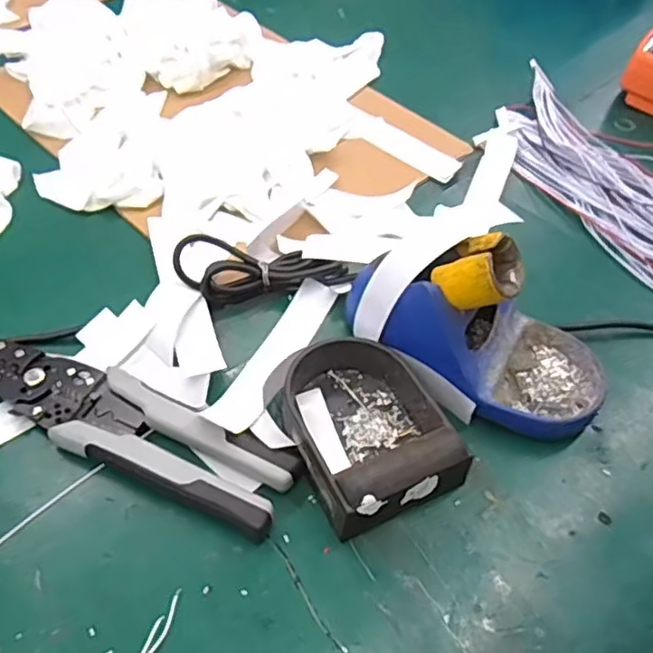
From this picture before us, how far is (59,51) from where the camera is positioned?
57.2 centimetres

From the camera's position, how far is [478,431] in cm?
36.1

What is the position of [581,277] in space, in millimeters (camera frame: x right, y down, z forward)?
(184, -36, 452)

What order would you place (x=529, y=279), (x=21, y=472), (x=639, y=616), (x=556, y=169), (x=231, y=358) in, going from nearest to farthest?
(x=639, y=616) → (x=21, y=472) → (x=231, y=358) → (x=529, y=279) → (x=556, y=169)

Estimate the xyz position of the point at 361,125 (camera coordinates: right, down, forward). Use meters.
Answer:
(0.030, -0.173, 0.537)

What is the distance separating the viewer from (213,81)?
22.34 inches

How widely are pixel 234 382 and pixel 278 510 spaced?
8.4 centimetres

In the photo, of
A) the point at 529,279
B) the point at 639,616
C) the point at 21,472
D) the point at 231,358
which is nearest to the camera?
the point at 639,616

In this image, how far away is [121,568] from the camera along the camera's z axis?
1.000 ft

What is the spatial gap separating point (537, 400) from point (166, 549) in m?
0.221

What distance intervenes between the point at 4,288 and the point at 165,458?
0.183m

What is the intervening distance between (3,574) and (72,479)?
0.054m

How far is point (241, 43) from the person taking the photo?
0.579 m

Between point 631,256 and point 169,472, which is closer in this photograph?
point 169,472

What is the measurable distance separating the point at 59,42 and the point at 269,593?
1.742ft

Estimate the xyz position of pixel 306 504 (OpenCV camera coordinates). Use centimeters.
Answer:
(-1.1, 9.3, 32.8)

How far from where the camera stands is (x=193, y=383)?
1.185 feet

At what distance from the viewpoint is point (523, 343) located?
0.399 meters

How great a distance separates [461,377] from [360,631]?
0.462 feet

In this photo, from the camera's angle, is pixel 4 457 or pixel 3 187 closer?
pixel 4 457

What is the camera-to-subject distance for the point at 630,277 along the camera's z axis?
1.483 ft

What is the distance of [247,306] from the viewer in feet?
1.361

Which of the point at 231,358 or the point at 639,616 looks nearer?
the point at 639,616
